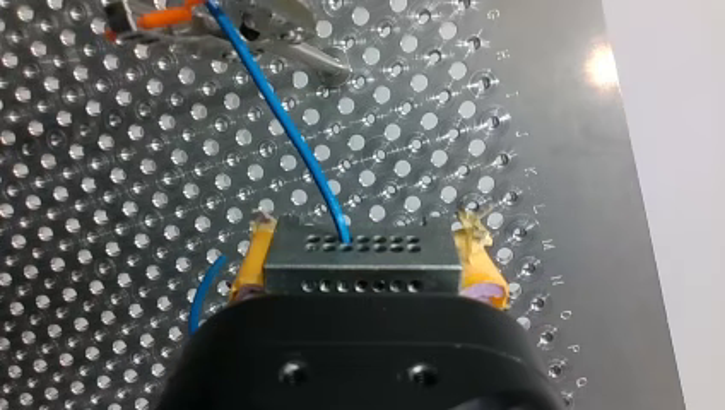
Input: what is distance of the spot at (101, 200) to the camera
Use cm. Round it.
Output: Around 31 centimetres
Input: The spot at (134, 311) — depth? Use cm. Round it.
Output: Around 32 centimetres
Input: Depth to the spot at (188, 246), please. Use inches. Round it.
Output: Around 12 inches
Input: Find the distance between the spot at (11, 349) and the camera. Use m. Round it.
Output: Around 0.34 metres
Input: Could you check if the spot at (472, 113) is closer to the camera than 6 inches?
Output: Nope
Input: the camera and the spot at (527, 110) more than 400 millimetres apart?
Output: Nope
